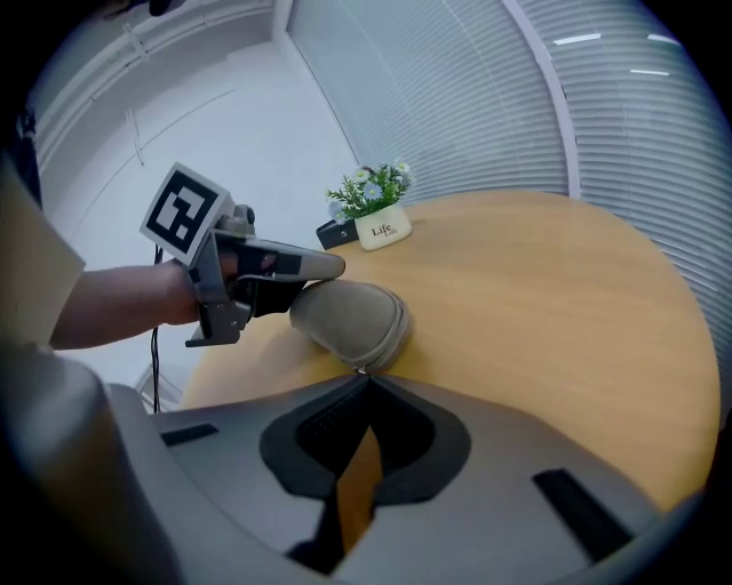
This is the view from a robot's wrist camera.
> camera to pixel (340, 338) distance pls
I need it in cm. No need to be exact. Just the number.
14
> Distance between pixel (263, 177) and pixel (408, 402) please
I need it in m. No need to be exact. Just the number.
1.52
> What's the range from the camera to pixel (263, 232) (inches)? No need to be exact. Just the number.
45
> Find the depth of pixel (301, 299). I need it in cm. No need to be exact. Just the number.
18
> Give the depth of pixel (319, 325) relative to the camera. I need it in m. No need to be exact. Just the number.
0.15
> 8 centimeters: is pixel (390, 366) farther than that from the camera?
Yes
